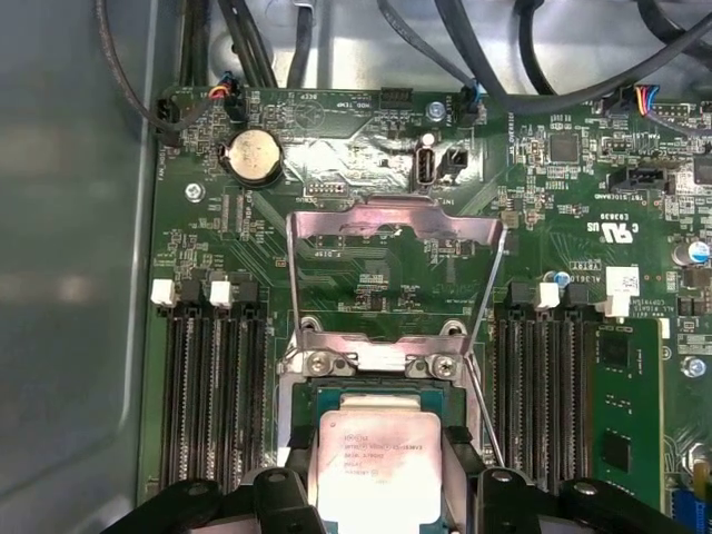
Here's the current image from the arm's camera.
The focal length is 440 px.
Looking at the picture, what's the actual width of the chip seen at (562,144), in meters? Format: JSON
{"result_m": 0.011}
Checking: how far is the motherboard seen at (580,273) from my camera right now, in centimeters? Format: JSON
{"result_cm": 17.1}
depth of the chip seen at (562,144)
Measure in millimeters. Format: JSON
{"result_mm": 175}
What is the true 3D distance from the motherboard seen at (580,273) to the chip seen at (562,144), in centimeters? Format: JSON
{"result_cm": 5.2}
